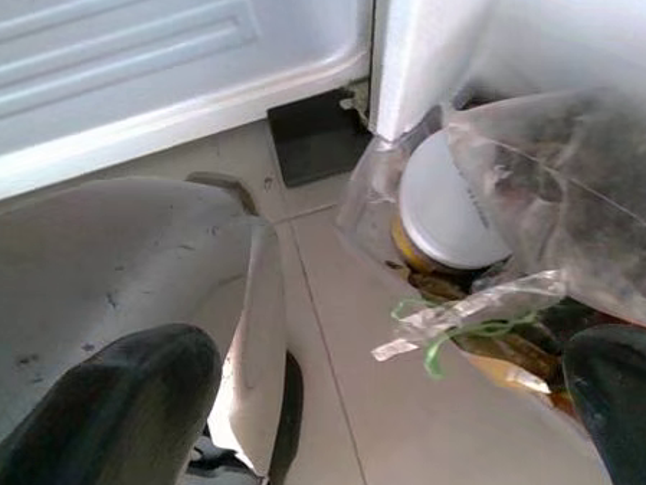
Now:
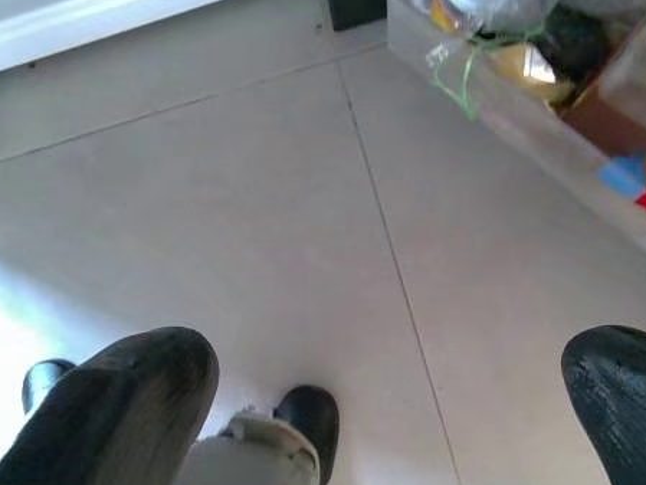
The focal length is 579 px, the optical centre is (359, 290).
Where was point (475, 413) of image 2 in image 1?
out of view
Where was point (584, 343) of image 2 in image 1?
on the gripper
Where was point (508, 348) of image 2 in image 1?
out of view
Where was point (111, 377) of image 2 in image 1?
on the gripper
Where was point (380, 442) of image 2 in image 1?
out of view
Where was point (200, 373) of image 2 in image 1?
on the gripper
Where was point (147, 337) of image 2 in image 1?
on the gripper
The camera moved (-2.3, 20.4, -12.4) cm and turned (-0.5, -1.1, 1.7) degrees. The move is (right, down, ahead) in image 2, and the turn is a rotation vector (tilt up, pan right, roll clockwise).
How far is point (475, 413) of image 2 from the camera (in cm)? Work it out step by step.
Match in image 1: out of view, so can't triangulate
Estimated depth ~ 61.3 cm
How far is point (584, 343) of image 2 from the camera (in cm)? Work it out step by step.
Match in image 1: it moves with the camera, so can't triangulate
Estimated depth ~ 9.5 cm
